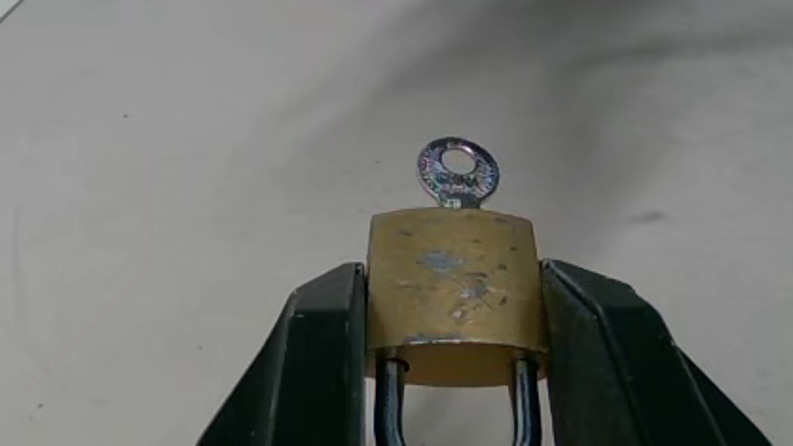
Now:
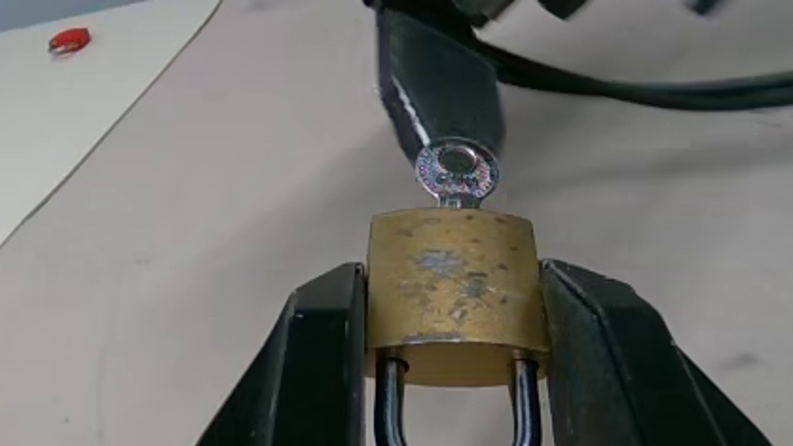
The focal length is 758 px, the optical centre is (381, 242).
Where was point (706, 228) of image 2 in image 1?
[632, 114]
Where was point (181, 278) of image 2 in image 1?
[104, 148]
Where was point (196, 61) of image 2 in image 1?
out of view
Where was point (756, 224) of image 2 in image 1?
[679, 113]
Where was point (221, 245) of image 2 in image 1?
[147, 118]
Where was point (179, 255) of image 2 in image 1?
[102, 127]
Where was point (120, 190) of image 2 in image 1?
[36, 63]
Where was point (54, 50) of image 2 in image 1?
out of view
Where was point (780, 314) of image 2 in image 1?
[697, 192]
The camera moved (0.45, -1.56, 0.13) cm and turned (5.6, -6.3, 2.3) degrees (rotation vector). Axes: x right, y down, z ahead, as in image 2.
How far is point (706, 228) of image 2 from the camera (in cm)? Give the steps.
In image 1: (632, 114)
Lens distortion: small
Without the rotation = (632, 114) rotated by (-5.6, 6.3, -2.3) degrees = (720, 173)
Parallax in y = 173 - 228 = -55 px
Pixels from centre = 173 - 242 = -69 px
Depth = (focal length · move down - pixels from centre · move ahead) / parallax = (758 · (-1.56) - (-69) · 0.13) / (-55) = (-1182.48 - (-8.97)) / (-55) = -1173.51 / (-55) = 21.3 cm
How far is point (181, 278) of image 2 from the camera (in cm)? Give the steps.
In image 1: (104, 148)
Lens distortion: small
Without the rotation = (104, 148) rotated by (-5.6, 6.3, -2.3) degrees = (195, 234)
Parallax in y = 234 - 278 = -44 px
Pixels from centre = 234 - 242 = -8 px
Depth = (focal length · move down - pixels from centre · move ahead) / parallax = (758 · (-1.56) - (-8) · 0.13) / (-44) = (-1182.48 - (-1.04)) / (-44) = -1181.44 / (-44) = 26.9 cm
